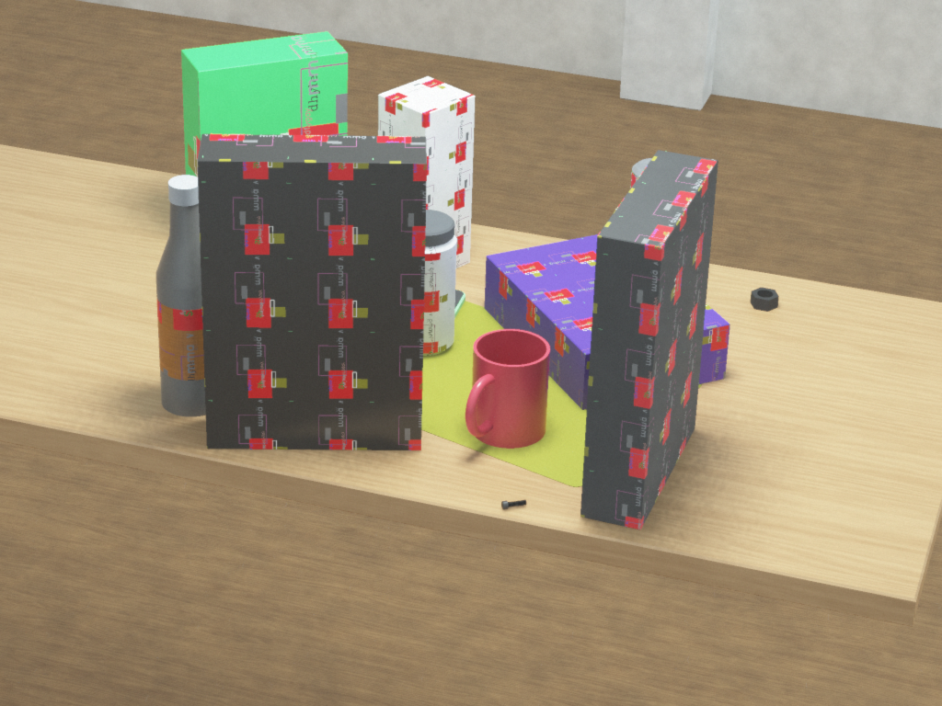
the box located at x=313, y=290 width estimate: 0.6 ft.
the box located at x=313, y=290 len: 1.0 ft.
the nut vs the box located at x=313, y=290 farther: The nut.
